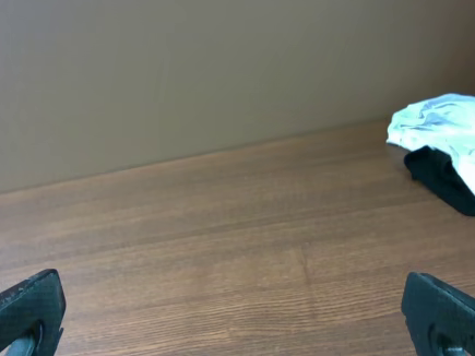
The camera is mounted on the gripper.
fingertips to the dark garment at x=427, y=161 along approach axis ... 34 cm
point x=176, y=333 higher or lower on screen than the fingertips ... lower
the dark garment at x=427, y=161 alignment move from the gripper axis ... right: 23 cm / down: 12 cm
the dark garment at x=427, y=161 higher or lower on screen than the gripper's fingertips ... higher
